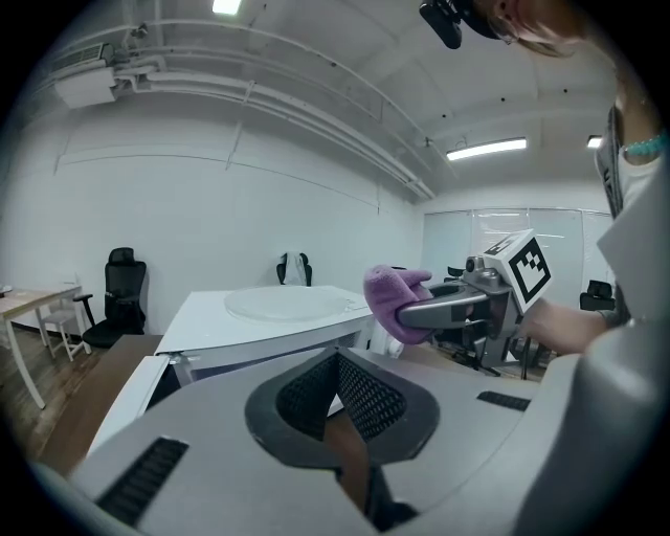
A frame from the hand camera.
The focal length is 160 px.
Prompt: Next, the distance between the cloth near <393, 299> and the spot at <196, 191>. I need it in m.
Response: 2.11 m

